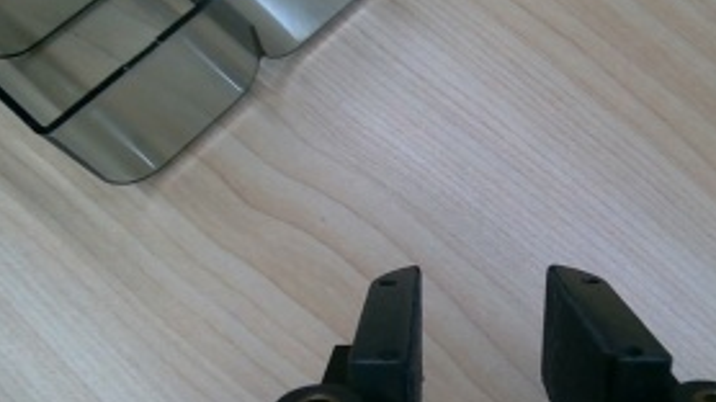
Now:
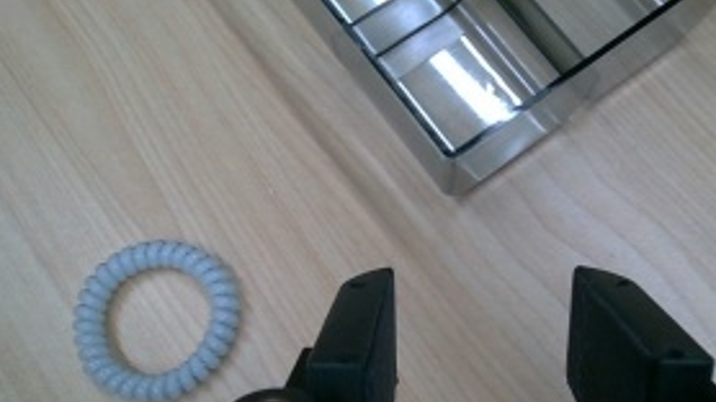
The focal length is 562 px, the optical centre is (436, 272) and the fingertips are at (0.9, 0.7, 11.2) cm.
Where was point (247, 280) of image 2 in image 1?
out of view
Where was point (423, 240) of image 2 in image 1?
[109, 241]
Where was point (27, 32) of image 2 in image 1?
out of view
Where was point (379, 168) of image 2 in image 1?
[51, 170]
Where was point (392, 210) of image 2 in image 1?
[70, 213]
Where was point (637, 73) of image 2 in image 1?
[331, 24]
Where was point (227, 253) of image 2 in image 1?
out of view
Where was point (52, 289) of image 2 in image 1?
out of view
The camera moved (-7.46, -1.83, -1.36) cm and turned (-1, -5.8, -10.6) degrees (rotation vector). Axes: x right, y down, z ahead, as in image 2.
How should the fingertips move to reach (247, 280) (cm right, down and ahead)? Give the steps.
In image 1: out of view, so can't triangulate
Estimated depth ≈ 18.8 cm
Right of the camera = (x - centre x) × depth / focal length = (247 - 436) × 18.8 / 562 = -6.3 cm
Down from the camera = (y - centre y) × depth / focal length = (280 - 272) × 18.8 / 562 = 0.3 cm
From the fingertips = (right, down, depth) - fingertips = (-6.3, 0.3, 18.8) - (0.9, 0.7, 11.2) = (-7.2, -0.4, 7.6) cm
Is that point where the fingertips would close? no
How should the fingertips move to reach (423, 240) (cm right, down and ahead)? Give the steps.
In image 1: (109, 241)
Lens distortion: small
With the camera's turn undone = (109, 241) rotated by (1, 5.8, 10.6) degrees = (192, 181)
Shift in x = 192 - 423 = -231 px
Pixels from centre = 192 - 436 = -244 px
Depth = (focal length × move right - pixels from centre × move ahead) / shift = (562 × (-7.46) - (-244) × (-1.36)) / (-231) = (-4192.52 - 331.84) / (-231) = -4524.36 / (-231) = 19.6 cm
Right of the camera = (x - centre x) × depth / focal length = (423 - 436) × 19.6 / 562 = -0.5 cm
Down from the camera = (y - centre y) × depth / focal length = (240 - 272) × 19.6 / 562 = -1.1 cm
From the fingertips = (right, down, depth) - fingertips = (-0.5, -1.1, 19.6) - (0.9, 0.7, 11.2) = (-1.4, -1.8, 8.4) cm
Is that point where the fingertips would close? no
